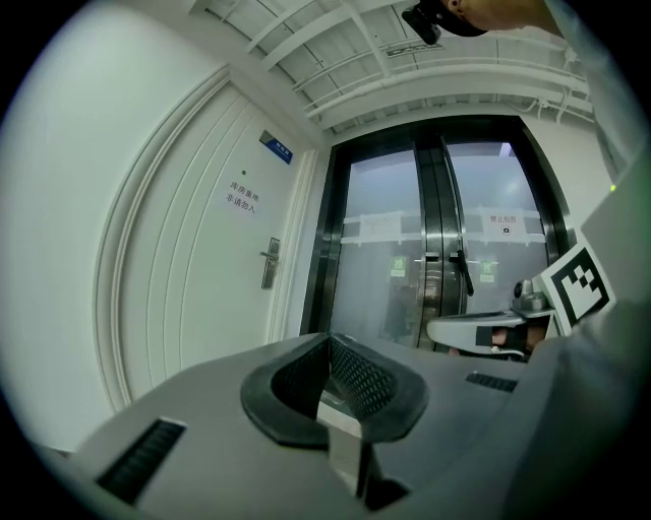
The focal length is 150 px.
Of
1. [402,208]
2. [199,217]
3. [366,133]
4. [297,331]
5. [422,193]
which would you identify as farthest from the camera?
[366,133]

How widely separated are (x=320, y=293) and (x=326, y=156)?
1.329 m

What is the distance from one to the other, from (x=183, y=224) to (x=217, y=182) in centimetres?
28.2

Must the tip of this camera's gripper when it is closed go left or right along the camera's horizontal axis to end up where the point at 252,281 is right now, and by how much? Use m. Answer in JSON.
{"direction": "left", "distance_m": 0.446}

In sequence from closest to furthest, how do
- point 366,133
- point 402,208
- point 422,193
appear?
point 422,193, point 402,208, point 366,133

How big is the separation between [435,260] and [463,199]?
0.486 metres

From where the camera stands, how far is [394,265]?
0.996m

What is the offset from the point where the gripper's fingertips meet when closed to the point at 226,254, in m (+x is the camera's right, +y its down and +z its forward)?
(-0.537, -0.081, 0.625)

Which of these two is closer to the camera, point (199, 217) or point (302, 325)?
point (199, 217)

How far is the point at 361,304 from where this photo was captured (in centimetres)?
107.3

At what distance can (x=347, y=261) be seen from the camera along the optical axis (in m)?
1.216

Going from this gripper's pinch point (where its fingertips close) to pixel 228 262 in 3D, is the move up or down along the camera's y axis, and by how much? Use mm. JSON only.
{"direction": "up", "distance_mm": 37}

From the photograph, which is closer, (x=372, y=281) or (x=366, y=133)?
(x=372, y=281)

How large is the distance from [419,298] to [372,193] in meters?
0.905

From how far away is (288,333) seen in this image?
1.063 metres

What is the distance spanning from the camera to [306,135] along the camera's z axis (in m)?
1.132

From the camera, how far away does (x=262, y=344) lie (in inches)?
35.87

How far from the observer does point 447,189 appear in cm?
85.5

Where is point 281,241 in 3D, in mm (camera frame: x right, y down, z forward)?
(-307, -128, 1034)

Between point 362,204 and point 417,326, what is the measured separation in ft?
3.306

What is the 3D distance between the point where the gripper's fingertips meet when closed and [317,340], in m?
0.017

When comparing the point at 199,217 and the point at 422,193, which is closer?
the point at 199,217

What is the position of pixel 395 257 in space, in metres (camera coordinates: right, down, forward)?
(0.479, -0.015, 1.003)

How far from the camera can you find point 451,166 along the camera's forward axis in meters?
0.821

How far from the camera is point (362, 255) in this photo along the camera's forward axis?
45.41 inches

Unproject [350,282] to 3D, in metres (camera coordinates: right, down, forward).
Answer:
(0.191, 0.180, 1.162)

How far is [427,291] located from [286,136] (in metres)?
1.490
